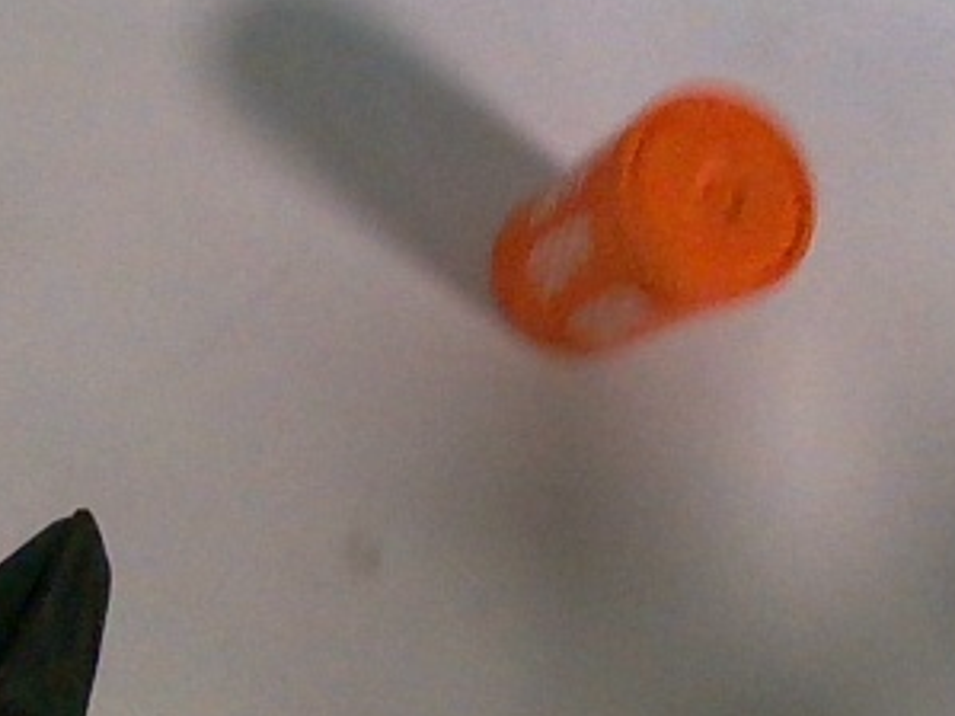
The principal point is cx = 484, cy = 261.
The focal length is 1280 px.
Prompt: What is the position of the orange cylinder in cm, measured from the camera along the axes x right, y down, z forward?
Response: [3.5, -0.8, 24.9]

